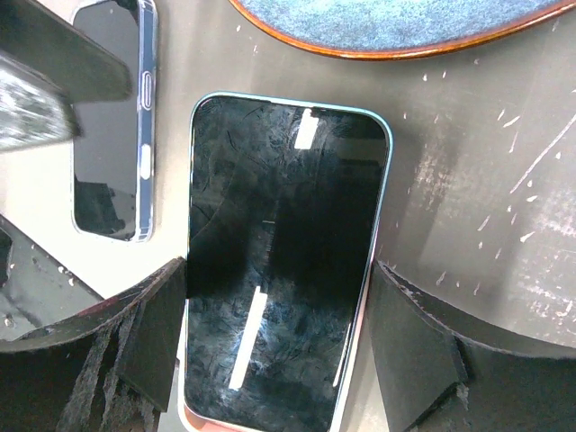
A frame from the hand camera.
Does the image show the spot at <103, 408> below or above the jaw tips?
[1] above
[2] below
2
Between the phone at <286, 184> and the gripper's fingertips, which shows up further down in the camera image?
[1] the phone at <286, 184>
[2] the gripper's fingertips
2
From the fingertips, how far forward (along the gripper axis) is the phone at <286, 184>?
0.3 inches
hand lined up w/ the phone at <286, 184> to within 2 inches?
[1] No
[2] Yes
2
